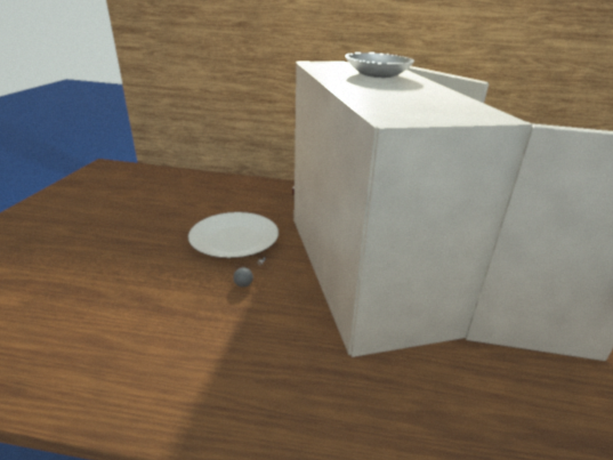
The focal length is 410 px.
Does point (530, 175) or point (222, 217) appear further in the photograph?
point (222, 217)

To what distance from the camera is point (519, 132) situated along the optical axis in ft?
1.789

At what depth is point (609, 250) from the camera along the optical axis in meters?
0.595

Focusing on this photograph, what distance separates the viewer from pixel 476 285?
2.218 feet

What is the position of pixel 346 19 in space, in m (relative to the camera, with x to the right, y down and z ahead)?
(0.124, -0.647, 1.291)

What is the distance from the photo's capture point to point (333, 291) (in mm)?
760

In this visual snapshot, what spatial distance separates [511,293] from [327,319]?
1.070 ft

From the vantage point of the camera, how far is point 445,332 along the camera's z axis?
2.358ft

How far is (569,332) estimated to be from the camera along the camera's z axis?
0.679 m

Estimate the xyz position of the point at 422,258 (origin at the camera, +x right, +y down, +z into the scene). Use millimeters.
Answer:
(177, 43, 619)

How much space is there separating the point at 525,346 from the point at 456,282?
0.641 ft

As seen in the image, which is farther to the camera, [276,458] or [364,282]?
[364,282]

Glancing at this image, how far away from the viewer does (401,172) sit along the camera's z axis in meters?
0.536

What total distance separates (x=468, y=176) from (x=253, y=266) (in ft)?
1.691

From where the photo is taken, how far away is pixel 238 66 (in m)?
1.427

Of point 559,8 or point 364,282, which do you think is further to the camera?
point 559,8

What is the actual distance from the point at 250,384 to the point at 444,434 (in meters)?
0.297

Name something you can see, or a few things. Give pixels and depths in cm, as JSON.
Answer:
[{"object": "plate", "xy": [233, 234], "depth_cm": 102.7}, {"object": "bowl", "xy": [379, 67], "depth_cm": 75.4}]
